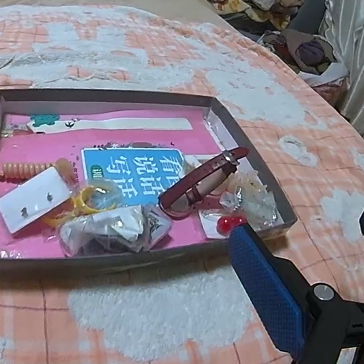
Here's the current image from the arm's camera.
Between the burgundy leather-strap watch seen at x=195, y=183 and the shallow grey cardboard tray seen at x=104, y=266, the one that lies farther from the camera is the burgundy leather-strap watch.
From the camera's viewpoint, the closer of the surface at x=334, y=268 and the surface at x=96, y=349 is the surface at x=96, y=349.
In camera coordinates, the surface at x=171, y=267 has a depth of 27.5 cm.
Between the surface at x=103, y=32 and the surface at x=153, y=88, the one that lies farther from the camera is the surface at x=103, y=32.
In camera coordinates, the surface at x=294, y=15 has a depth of 167.3 cm.
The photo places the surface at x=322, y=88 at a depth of 144.6 cm.
